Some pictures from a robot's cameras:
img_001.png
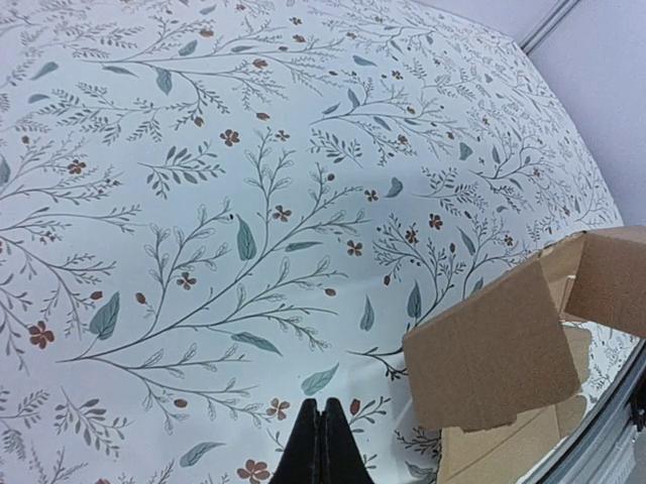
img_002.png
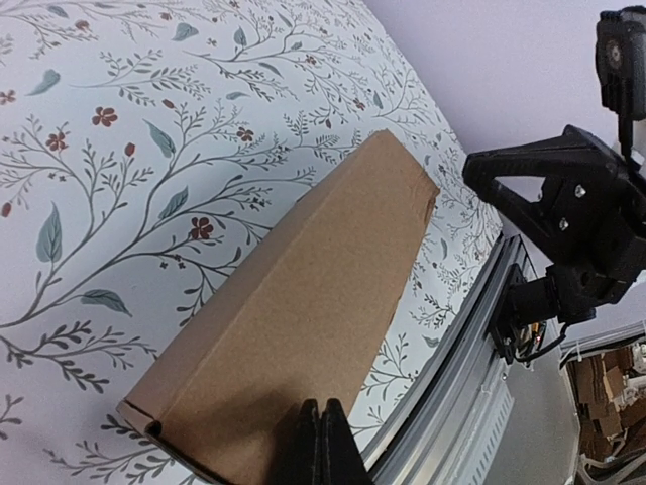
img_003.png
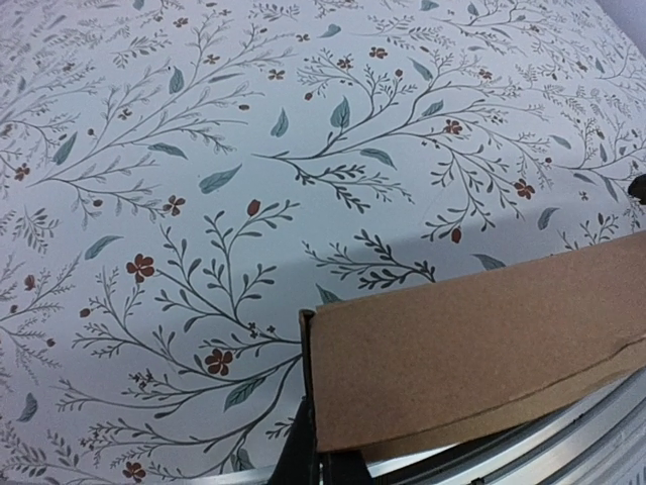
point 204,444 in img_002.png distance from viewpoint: 75 mm
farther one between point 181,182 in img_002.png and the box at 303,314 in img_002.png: point 181,182 in img_002.png
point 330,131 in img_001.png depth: 309 mm
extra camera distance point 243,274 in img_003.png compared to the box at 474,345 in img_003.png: 113 mm
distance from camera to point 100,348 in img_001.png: 179 mm
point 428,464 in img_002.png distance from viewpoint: 242 mm
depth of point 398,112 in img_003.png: 248 mm
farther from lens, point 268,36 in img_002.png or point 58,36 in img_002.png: point 268,36 in img_002.png
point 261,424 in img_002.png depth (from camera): 86 mm
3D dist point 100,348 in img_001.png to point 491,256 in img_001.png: 347 mm
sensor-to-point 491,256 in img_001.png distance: 320 mm
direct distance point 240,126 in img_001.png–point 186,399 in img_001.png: 216 mm
